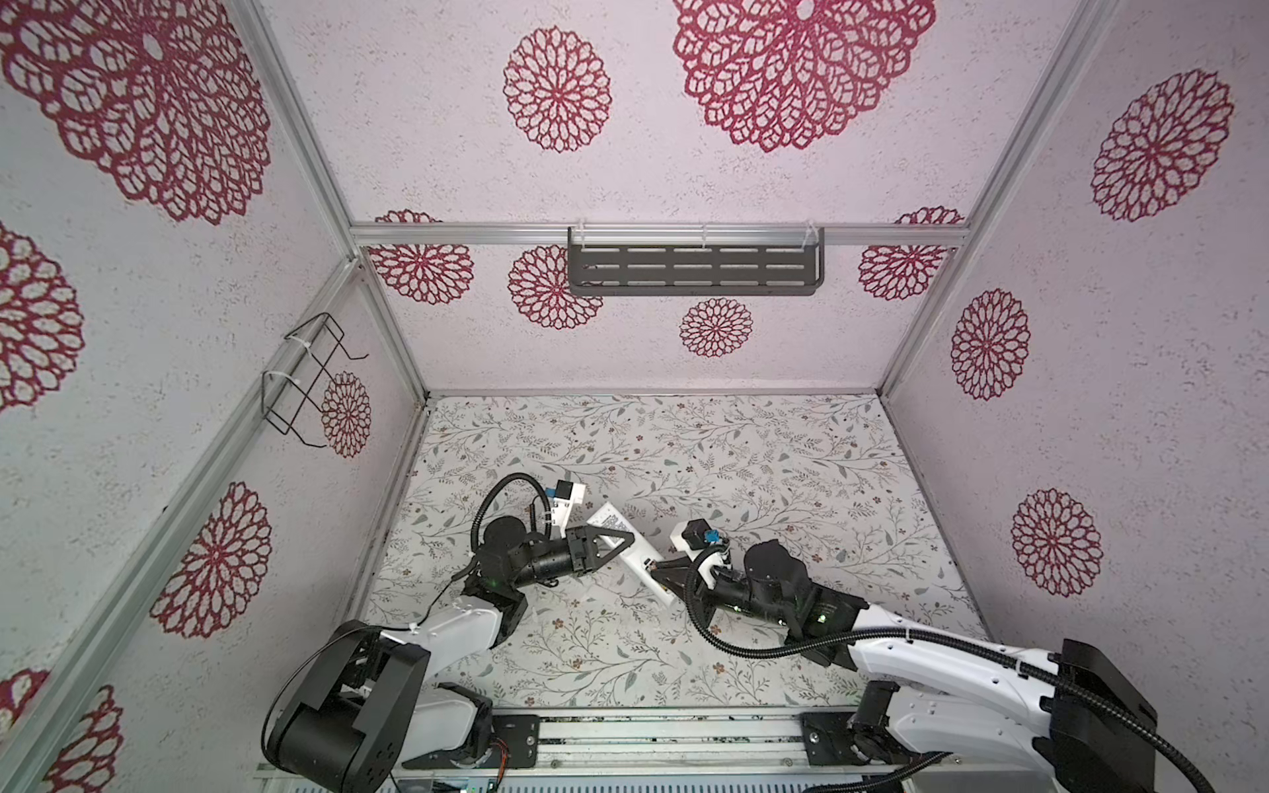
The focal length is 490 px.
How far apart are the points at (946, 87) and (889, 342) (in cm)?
52.9
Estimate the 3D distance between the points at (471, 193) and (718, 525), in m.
0.785
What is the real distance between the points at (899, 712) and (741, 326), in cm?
80.9
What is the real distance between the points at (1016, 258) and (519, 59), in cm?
89.5
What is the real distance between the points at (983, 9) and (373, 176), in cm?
99.6
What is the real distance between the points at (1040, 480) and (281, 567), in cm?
125.6
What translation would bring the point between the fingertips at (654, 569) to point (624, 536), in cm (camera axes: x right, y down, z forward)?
-4.6, -4.6, 1.2
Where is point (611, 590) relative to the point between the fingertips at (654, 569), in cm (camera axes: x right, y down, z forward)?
-7.3, 8.3, 16.7
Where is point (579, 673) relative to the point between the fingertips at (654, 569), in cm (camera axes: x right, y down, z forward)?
-12.2, 19.4, 7.8
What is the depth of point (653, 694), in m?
0.800
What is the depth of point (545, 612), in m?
0.887
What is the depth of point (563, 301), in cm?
108.6
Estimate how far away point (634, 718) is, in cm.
78.3
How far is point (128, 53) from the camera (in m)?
0.547
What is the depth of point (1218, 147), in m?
0.571
